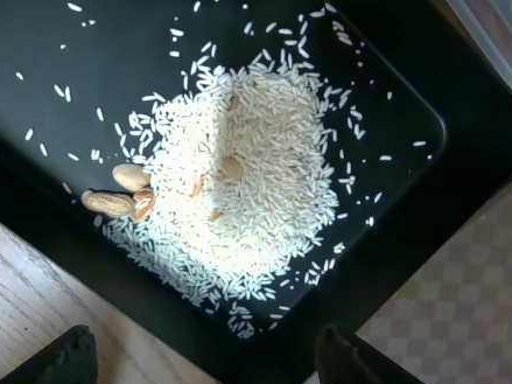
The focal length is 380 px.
Determine the left-right offset of the black tray seen at column 455, row 110 from the fingertips. Give it in cm. A rough figure will do. -> right 13 centimetres
Camera-to-black tray seen at column 455, row 110 range (cm)? A rough figure will do. -> 19 centimetres
In the wrist cam view, is the black tray seen at column 455, row 110 up or down from where the gripper points, and by how much (cm)? A rough figure will do. -> up 3 centimetres
